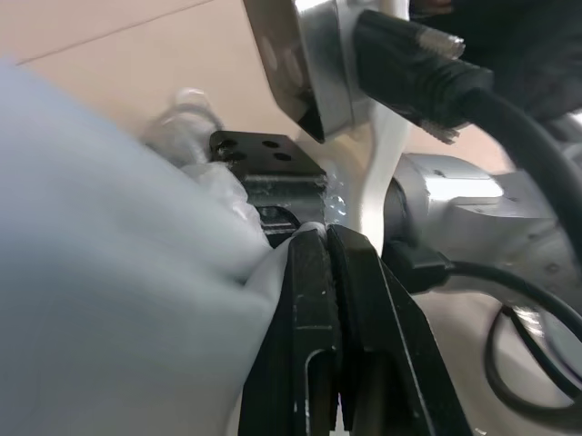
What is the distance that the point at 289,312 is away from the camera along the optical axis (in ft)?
0.200

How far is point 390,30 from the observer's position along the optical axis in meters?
0.077

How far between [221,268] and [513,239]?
0.125 m

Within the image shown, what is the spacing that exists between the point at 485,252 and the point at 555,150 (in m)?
0.095

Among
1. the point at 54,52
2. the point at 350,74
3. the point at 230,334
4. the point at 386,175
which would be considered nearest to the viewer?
the point at 230,334

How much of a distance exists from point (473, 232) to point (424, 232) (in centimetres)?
2.4

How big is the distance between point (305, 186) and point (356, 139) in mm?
23

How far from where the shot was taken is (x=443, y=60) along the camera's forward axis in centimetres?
7.0

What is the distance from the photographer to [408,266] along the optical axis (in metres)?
0.132

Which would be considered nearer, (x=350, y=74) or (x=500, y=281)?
(x=350, y=74)

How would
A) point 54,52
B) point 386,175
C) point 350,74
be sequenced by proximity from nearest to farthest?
1. point 350,74
2. point 386,175
3. point 54,52

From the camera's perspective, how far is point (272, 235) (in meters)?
0.108

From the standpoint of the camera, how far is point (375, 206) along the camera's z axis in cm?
12.6

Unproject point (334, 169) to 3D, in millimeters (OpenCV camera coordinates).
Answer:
(16, -18, 130)

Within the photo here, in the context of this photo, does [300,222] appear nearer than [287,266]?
No

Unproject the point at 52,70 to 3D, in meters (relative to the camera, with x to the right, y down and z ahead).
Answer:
(-0.136, -0.085, 0.201)

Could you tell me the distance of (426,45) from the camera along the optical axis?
7.2 cm

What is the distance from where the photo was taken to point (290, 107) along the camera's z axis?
0.111 metres

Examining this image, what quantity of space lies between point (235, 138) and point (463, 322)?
181 mm

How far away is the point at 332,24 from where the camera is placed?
8.2cm

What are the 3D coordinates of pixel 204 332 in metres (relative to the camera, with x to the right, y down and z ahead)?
(-0.017, 0.022, 0.068)

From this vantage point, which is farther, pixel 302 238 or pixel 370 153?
pixel 370 153

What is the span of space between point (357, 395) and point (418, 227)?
91 mm
